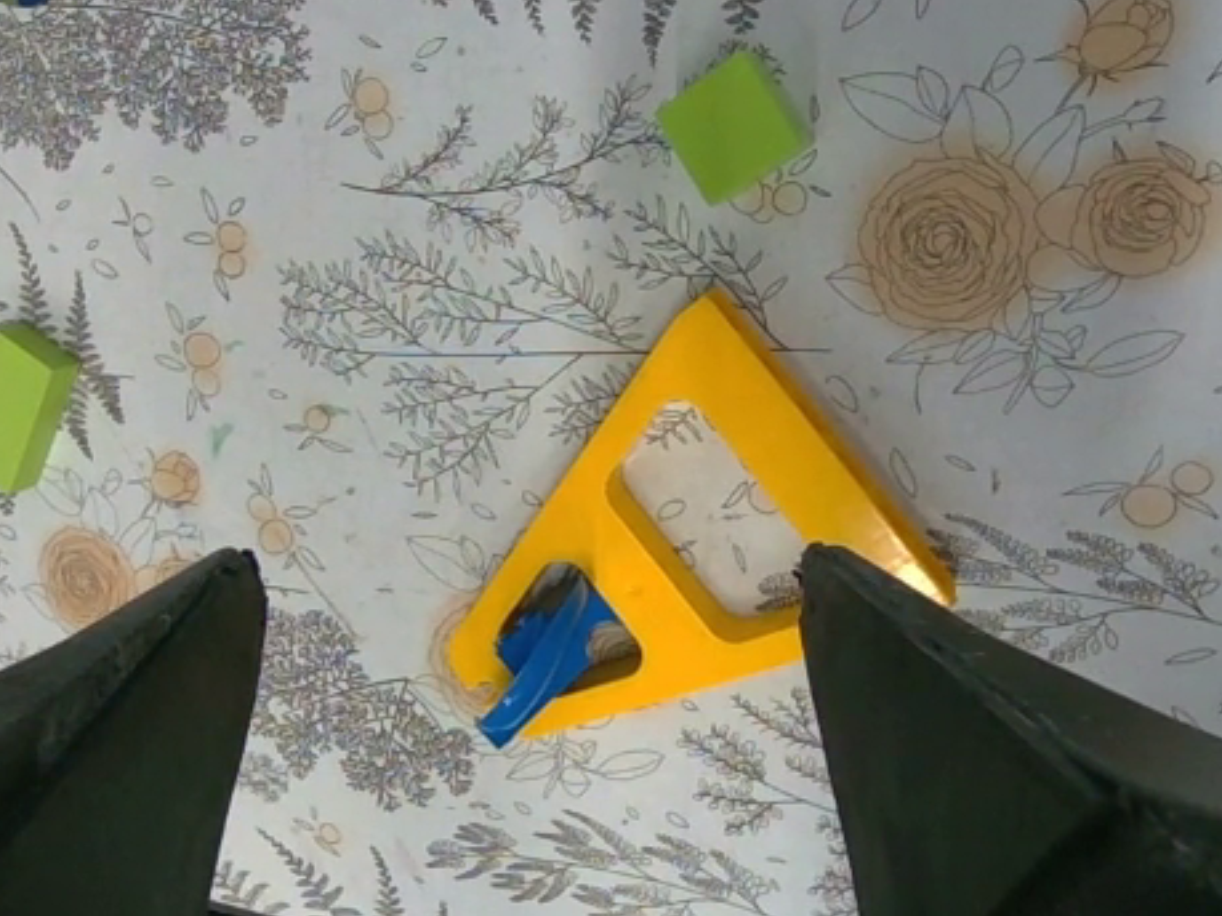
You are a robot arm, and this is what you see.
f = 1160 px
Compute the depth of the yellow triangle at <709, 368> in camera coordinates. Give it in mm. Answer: Somewhere near 281 mm.
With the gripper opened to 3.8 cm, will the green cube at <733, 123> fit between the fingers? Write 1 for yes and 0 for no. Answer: 1
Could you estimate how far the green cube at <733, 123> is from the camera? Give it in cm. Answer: It's 25.7 cm away.
